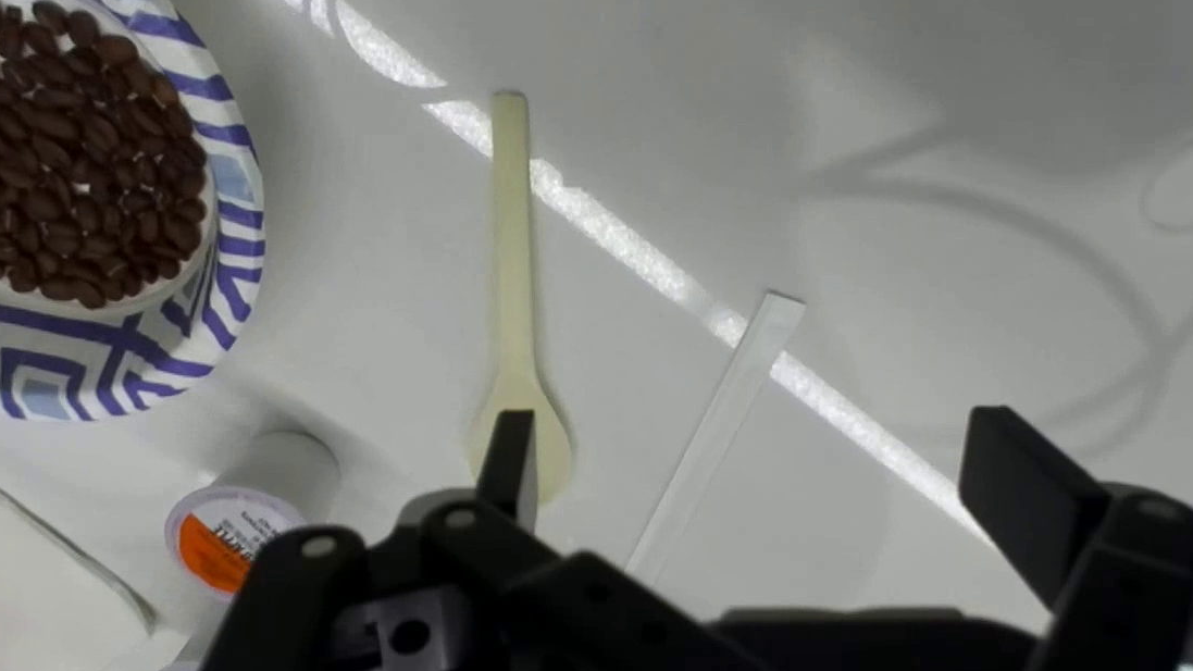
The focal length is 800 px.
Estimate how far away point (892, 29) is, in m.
0.231
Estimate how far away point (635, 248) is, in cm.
26.1
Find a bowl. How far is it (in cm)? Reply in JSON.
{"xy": [29, 358], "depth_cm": 25.4}
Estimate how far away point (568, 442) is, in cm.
29.5
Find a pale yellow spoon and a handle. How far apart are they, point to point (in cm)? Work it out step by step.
Pale yellow spoon: pixel (518, 393), depth ≈ 28.5 cm
Handle: pixel (508, 102), depth ≈ 24.0 cm
Gap across the image ≈ 9.1 cm
Depth gap = 28.5 - 24.0 = 4.5 cm
Total distance = √(gap across the image² + depth gap²) = √(9.1² + 4.5²) = 10.2 cm
